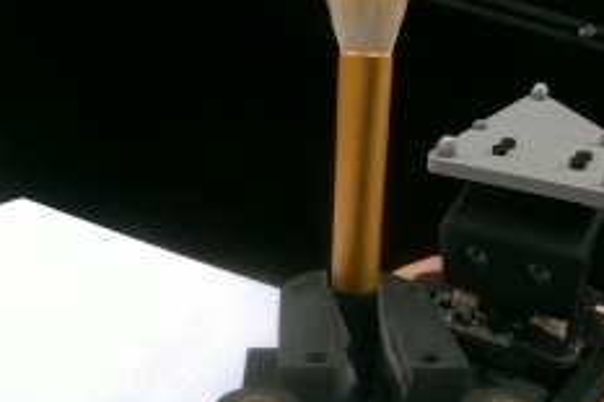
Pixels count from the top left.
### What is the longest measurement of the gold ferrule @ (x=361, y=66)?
0.042 metres.

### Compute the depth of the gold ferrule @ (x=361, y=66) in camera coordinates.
Maybe 0.089 metres.

